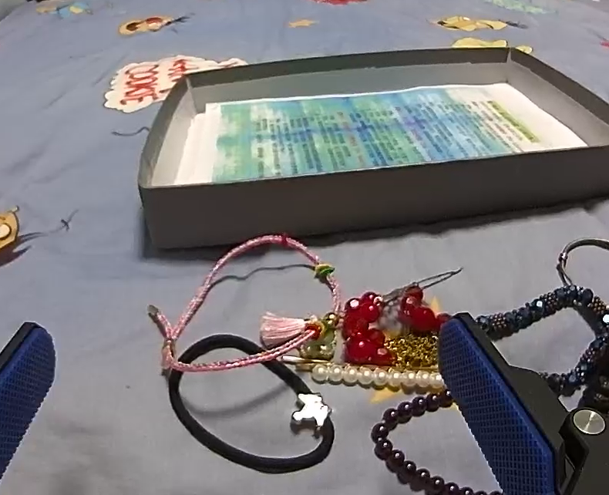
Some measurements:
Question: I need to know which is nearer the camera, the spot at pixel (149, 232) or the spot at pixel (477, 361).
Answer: The spot at pixel (477, 361).

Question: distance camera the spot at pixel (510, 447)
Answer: 0.078 meters.

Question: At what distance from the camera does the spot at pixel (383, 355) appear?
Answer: 0.172 meters.

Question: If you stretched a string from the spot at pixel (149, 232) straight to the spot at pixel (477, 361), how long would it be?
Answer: 0.190 meters.

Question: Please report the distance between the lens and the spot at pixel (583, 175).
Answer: 0.228 meters.

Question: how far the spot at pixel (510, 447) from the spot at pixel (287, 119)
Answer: 0.302 meters.

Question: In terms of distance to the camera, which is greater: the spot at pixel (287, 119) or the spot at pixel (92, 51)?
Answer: The spot at pixel (92, 51).

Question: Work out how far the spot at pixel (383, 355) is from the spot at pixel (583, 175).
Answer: 0.156 meters.

